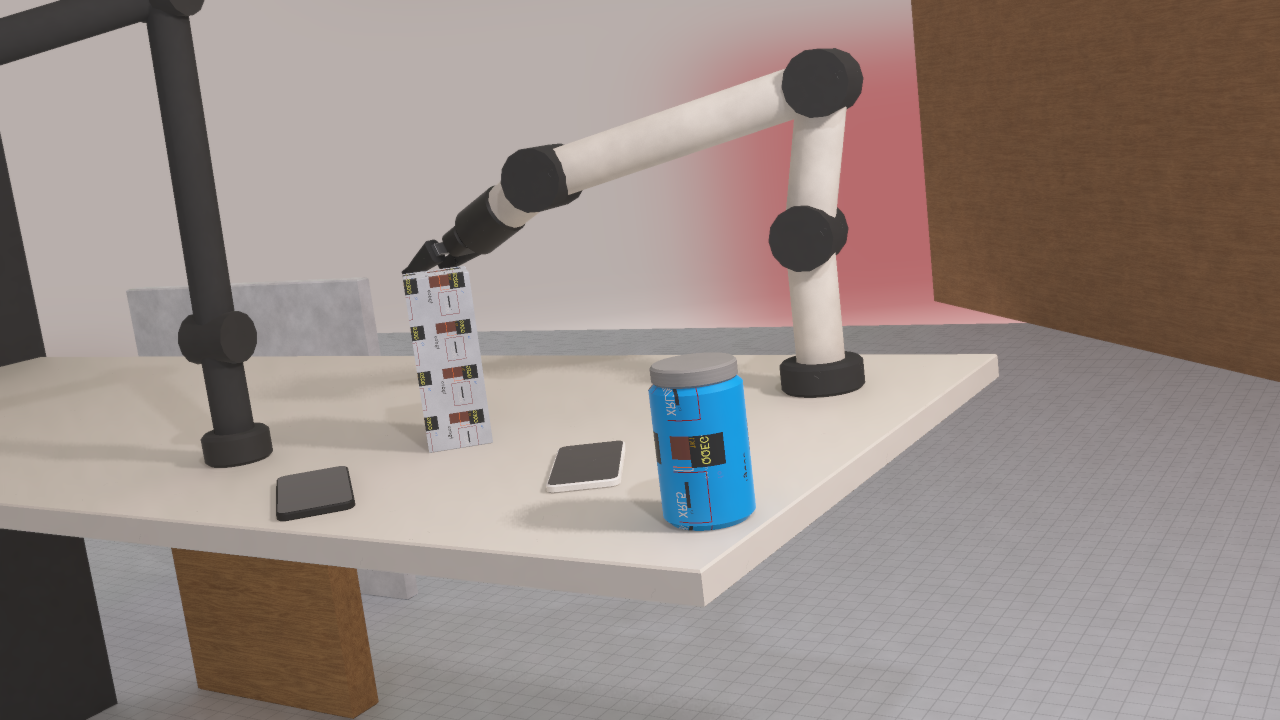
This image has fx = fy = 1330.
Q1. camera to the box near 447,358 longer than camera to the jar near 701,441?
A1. yes

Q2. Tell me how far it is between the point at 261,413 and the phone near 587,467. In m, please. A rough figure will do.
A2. 0.7

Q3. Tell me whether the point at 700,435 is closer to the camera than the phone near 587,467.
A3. yes

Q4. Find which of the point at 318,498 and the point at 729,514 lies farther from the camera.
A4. point at 318,498

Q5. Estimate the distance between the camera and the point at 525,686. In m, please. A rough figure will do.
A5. 2.6

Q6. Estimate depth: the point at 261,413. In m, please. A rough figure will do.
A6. 1.8

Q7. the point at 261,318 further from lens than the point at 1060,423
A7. no

